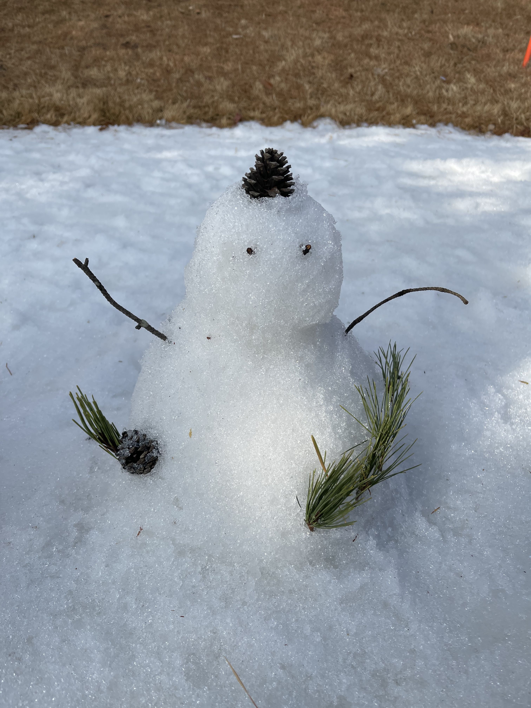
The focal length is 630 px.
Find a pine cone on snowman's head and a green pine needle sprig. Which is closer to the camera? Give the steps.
Pine cone on snowman's head: at (269, 175), depth ≈ 58.7 cm
Green pine needle sprig: at (374, 454), depth ≈ 67.4 cm
Comparison: 58.7 < 67.4
Closer to the camera: pine cone on snowman's head
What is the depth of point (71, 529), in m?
0.717
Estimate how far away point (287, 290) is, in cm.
60.0
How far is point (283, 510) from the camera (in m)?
0.680
